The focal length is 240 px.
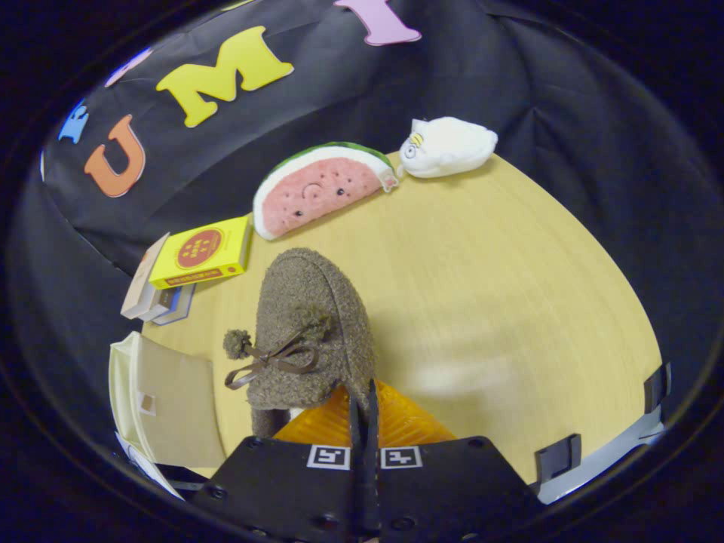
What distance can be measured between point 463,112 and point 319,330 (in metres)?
0.81

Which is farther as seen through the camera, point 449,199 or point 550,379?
point 449,199

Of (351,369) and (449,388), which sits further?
(449,388)

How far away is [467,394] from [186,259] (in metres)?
0.61

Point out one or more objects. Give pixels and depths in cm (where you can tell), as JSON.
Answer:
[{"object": "cream storage box", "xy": [167, 400]}, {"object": "brown fuzzy shoe", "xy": [309, 321]}, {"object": "wooden table", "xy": [488, 302], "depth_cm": 27.7}, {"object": "yellow carton", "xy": [202, 253], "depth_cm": 46.9}, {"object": "watermelon plush", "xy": [317, 188], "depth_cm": 42.0}, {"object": "white plush toy", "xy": [446, 148], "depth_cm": 35.9}]

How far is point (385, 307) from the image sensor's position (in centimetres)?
32.8

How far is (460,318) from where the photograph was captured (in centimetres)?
28.1

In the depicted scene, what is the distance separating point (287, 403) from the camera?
0.333ft

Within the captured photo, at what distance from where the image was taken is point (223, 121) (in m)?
0.47

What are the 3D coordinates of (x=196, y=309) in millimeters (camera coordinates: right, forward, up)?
(-406, 485, -103)

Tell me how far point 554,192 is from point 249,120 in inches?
41.75

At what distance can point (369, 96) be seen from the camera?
49.9 cm

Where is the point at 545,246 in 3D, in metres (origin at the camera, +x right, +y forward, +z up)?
(0.270, 0.282, 0.043)

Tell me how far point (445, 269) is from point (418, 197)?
0.612 feet

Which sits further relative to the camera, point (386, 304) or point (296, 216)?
point (296, 216)

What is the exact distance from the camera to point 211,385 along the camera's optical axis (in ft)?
1.12

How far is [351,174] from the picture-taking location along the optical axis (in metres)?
0.41

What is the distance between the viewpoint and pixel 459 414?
21.4cm
